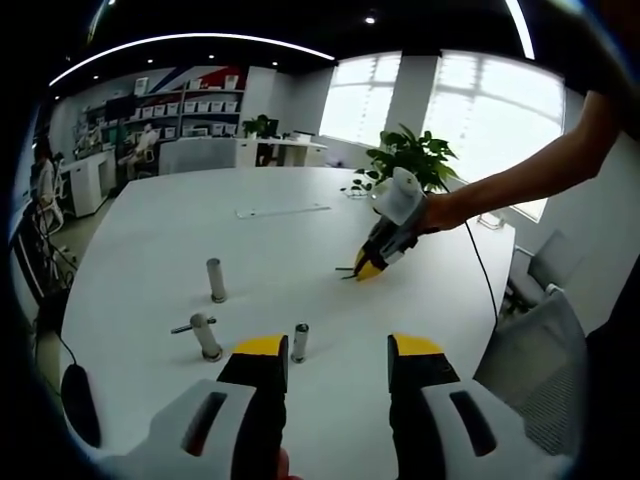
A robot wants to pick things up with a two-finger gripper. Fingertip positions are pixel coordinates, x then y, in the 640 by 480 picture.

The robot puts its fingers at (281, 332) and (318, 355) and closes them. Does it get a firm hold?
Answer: Yes

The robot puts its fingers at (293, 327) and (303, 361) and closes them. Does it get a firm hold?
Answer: Yes

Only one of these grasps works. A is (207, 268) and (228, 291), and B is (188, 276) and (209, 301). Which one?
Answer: A

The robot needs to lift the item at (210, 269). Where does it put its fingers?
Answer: [[202, 282], [229, 277]]

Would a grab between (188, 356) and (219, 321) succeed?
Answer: Yes

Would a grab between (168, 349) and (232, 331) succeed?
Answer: Yes

